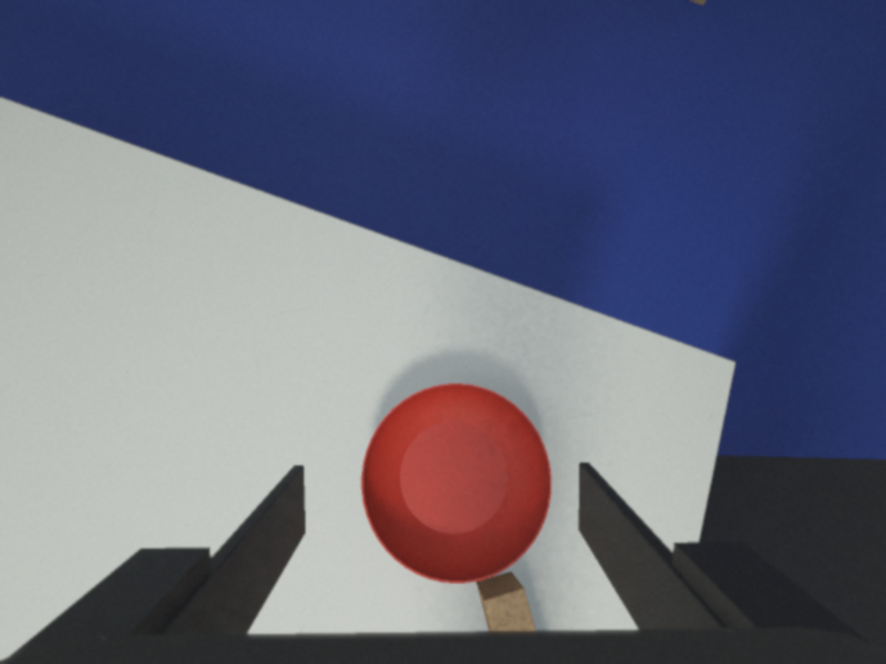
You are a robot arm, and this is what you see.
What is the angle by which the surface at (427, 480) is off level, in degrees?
0
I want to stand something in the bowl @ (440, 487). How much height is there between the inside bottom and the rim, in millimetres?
33
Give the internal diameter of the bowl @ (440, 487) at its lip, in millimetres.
143
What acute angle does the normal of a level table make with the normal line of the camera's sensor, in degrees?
14
